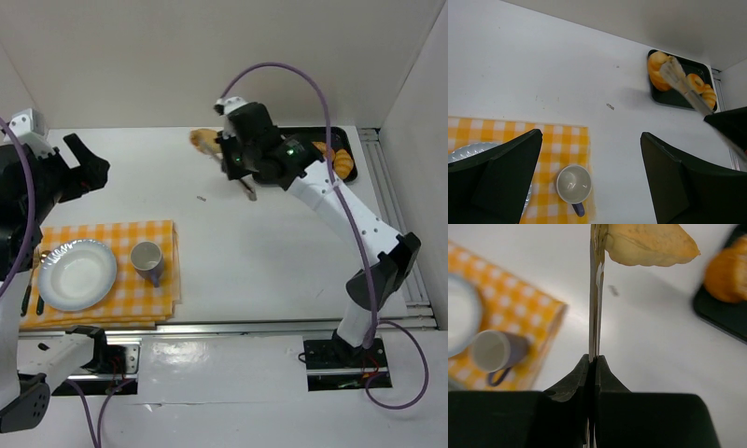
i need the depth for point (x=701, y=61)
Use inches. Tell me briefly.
The camera sees point (x=701, y=61) at a depth of 35.2in.
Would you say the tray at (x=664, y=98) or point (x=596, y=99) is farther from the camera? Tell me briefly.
As for the tray at (x=664, y=98) and point (x=596, y=99), the farther away is the tray at (x=664, y=98).
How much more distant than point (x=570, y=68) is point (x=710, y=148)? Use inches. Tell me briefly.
The depth gap between point (x=570, y=68) and the farther point (x=710, y=148) is 4.9in.
